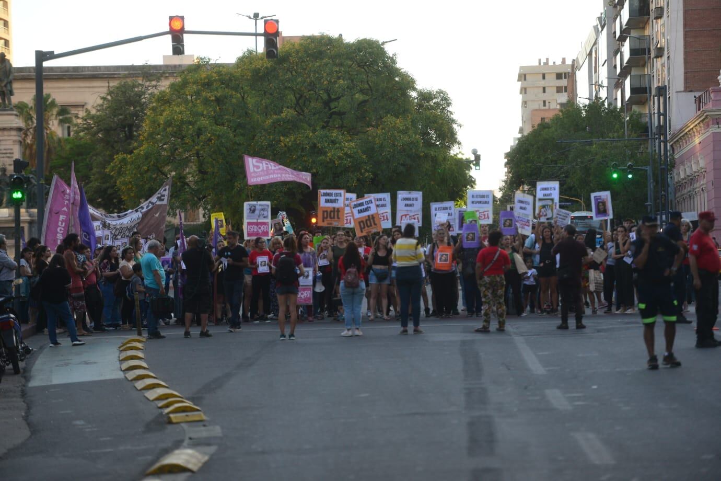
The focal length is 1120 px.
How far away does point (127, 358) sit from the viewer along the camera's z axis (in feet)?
49.0

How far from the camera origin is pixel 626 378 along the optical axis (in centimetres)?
1105

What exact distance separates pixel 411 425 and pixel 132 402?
350cm

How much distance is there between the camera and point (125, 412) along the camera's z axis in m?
10.4

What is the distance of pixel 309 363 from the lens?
13.4m

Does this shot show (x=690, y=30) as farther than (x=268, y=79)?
Yes

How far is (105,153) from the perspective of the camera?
221ft

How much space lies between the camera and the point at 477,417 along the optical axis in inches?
350

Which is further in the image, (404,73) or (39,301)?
(404,73)

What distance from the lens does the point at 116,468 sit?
304 inches

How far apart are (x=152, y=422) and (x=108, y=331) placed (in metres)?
11.9

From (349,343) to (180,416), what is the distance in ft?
21.7

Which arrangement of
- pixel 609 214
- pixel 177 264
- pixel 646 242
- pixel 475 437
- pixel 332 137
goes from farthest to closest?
pixel 332 137 → pixel 609 214 → pixel 177 264 → pixel 646 242 → pixel 475 437

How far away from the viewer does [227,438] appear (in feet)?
27.8

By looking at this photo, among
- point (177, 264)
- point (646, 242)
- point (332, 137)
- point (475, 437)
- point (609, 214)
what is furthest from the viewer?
point (332, 137)

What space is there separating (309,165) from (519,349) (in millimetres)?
34011

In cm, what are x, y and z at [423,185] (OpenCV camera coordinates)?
(283, -244, 5012)

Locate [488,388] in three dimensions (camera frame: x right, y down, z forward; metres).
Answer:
(1.20, 1.39, 10.57)

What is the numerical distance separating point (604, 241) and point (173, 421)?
15.0 m

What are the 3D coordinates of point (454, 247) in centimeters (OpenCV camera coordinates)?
(185, 14, 2219)

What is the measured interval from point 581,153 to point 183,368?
61.8 meters

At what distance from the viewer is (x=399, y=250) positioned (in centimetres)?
1781

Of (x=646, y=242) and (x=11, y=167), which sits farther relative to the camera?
(x=11, y=167)
